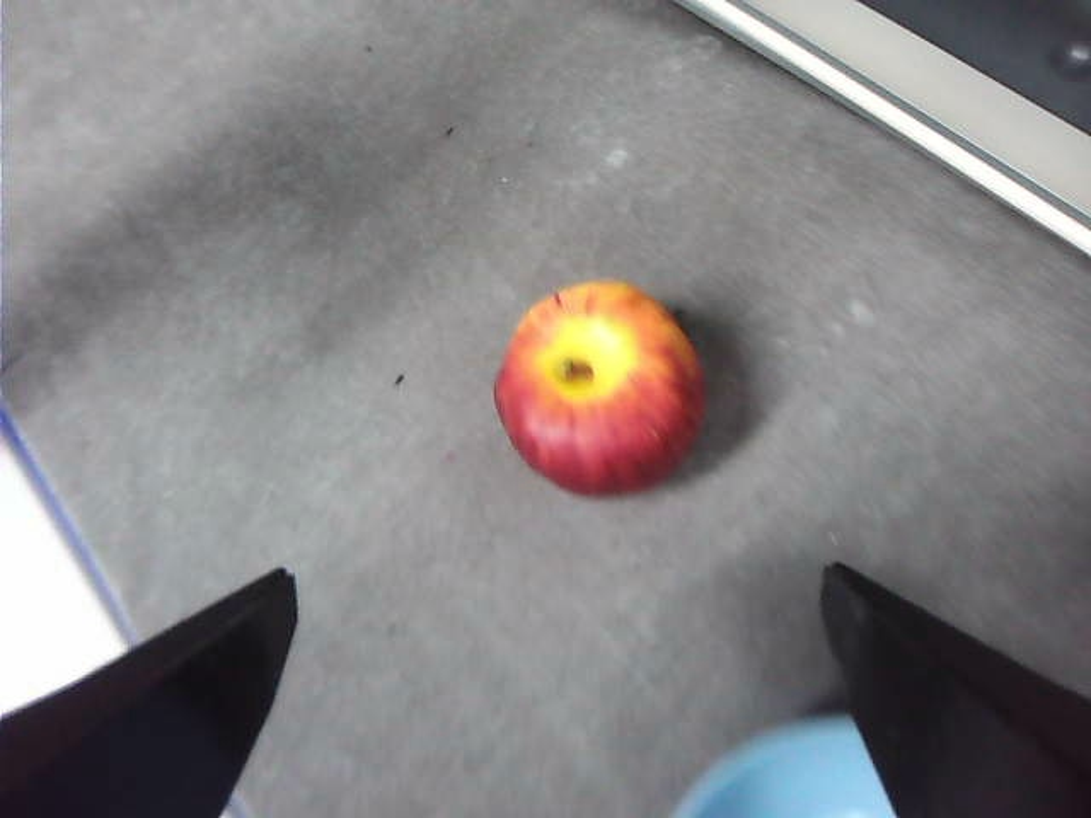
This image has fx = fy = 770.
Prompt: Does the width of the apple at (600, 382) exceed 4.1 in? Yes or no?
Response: no

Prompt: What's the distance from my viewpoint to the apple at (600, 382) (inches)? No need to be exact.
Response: 10

